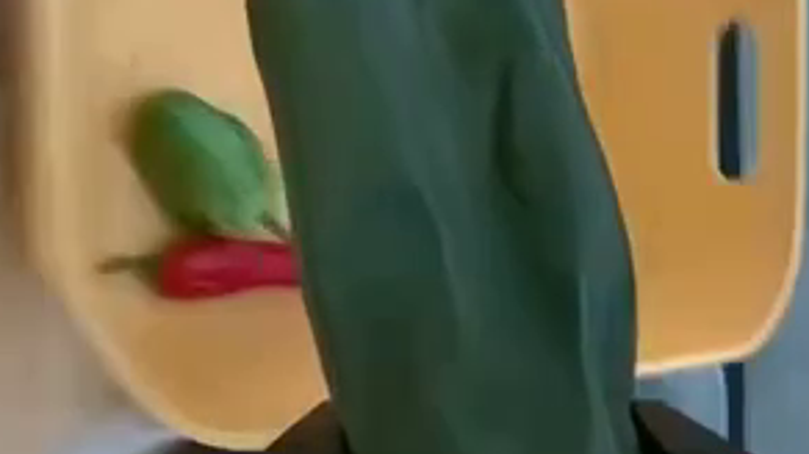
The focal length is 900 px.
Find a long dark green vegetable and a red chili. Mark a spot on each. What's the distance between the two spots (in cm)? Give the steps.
Long dark green vegetable: at (439, 203), depth ≈ 8.4 cm
Red chili: at (231, 269), depth ≈ 22.2 cm
Gap across the image ≈ 4.7 cm
Depth gap = 22.2 - 8.4 = 13.8 cm
Straight-line distance = √(gap across the image² + depth gap²) = √(4.7² + 13.8²) = 14.6 cm
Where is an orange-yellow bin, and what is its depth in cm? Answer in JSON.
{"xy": [730, 203], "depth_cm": 26.7}
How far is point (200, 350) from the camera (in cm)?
20.8
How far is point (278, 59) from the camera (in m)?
0.086
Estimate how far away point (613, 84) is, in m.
0.293
